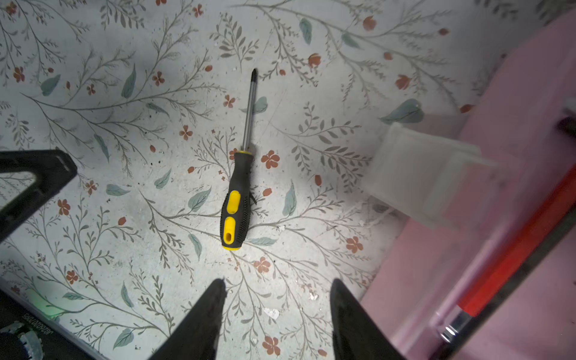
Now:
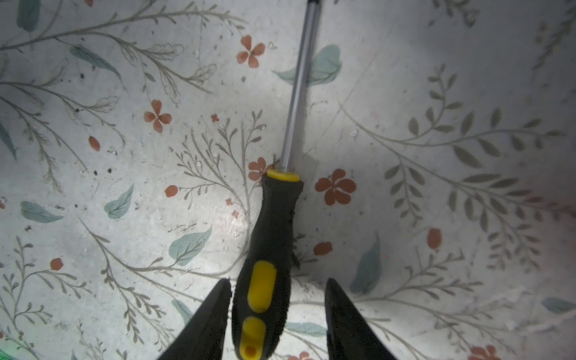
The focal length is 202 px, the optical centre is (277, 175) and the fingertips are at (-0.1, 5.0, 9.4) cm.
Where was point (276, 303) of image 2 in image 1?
[240, 210]
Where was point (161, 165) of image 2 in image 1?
[186, 156]
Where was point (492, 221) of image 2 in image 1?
[341, 168]
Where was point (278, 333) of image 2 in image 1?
[243, 228]
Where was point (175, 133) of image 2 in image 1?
[194, 139]
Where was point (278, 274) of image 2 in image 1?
[241, 197]
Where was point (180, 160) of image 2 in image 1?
[196, 153]
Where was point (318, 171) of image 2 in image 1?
[262, 152]
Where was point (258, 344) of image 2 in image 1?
[232, 231]
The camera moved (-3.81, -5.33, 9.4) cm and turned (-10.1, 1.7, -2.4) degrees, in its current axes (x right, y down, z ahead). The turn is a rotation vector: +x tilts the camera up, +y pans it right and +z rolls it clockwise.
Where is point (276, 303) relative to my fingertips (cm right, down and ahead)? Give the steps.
Match in image 1: (240, 210)
Lens distortion: small
Without the rotation = (240, 210) rotated by (10.1, -1.7, 2.4) degrees = (234, 172)
Shift in y = 172 - 303 = -131 px
Pixels from centre = 172 - 175 = -3 px
Depth = (focal length · move down - pixels from centre · move ahead) / shift = (202 · (-5.33) - (-3) · 9.4) / (-131) = (-1076.66 - (-28.2)) / (-131) = -1048.46 / (-131) = 8.0 cm
Right of the camera ≈ 0.0 cm
Down from the camera ≈ 4.7 cm
From the fingertips = (right, down, depth) - fingertips = (0.0, 4.7, 8.0) - (-0.1, 5.0, 9.4) = (0.1, -0.3, -1.4) cm
Between the fingers? yes
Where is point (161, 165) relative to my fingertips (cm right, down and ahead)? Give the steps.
Match in image 1: (186, 156)
Lens distortion: small
Without the rotation = (186, 156) rotated by (10.1, -1.7, 2.4) degrees = (177, 114)
Shift in y = 114 - 165 = -51 px
Pixels from centre = 114 - 175 = -61 px
Depth = (focal length · move down - pixels from centre · move ahead) / shift = (202 · (-5.33) - (-61) · 9.4) / (-51) = (-1076.66 - (-573.4)) / (-51) = -503.26 / (-51) = 9.9 cm
Right of the camera = (x - centre x) · depth / focal length = (161 - 277) · 9.9 / 202 = -5.7 cm
Down from the camera = (y - centre y) · depth / focal length = (165 - 175) · 9.9 / 202 = -0.5 cm
From the fingertips = (right, down, depth) - fingertips = (-5.7, -0.5, 9.9) - (-0.1, 5.0, 9.4) = (-5.6, -5.5, 0.5) cm
Between the fingers? no
